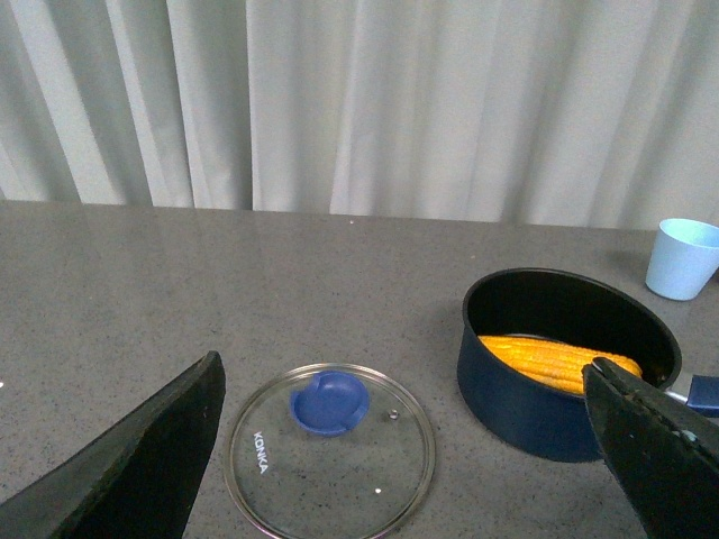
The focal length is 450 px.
Distance and direction, both horizontal and vertical, from the gripper's aim to the pot located at 528,404?
1: right 12 cm, up 18 cm 2: right 12 cm, down 18 cm 3: left 12 cm, down 18 cm 4: left 12 cm, up 18 cm
-> 2
What is the two-direction offset between the gripper axis and the lid located at 330,450?
1: right 3 cm, down 23 cm 2: right 3 cm, up 23 cm 3: left 3 cm, up 23 cm 4: left 3 cm, down 23 cm
-> 4
lateral delta fingertips to the corn located at 552,361
1: left 15 cm 2: right 15 cm
-> 2
